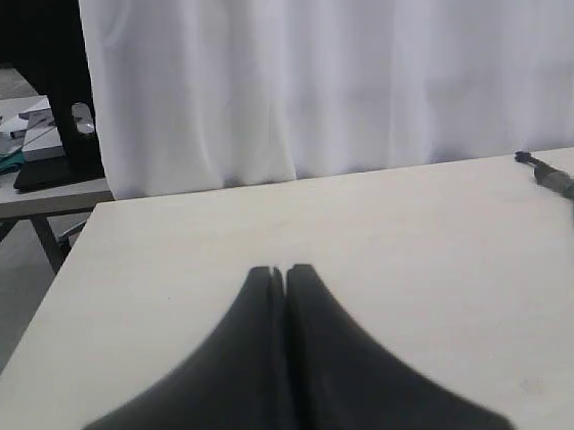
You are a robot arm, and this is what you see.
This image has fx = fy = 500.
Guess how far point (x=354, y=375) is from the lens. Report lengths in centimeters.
7.2 centimeters.
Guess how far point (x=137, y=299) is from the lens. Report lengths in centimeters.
48.6 centimeters.
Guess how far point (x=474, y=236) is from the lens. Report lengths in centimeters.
53.5 centimeters.
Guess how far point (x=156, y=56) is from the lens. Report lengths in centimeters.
60.1 centimeters.
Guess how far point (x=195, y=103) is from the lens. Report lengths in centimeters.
63.3 centimeters.
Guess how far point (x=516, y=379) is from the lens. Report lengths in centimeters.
36.8 centimeters.
